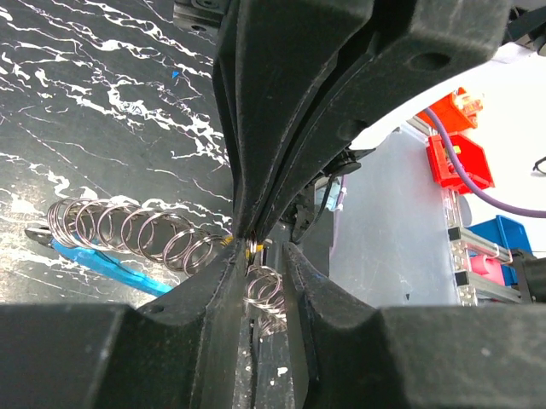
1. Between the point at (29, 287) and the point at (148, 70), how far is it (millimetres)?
Approx. 312 mm.
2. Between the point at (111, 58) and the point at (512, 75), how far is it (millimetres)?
Approx. 2911 mm.
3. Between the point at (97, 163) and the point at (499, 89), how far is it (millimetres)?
Approx. 2944 mm.
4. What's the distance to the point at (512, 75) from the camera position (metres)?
Approx. 2.409 m.
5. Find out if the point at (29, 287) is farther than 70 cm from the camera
No.
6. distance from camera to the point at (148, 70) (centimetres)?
Approx. 46.1 cm.
